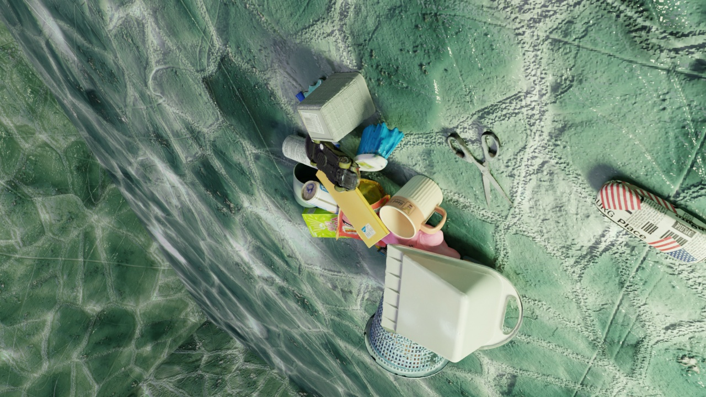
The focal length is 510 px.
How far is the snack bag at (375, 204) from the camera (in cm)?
118.8
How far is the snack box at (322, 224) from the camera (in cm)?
129.1
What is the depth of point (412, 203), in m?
0.954
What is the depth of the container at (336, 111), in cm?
95.4
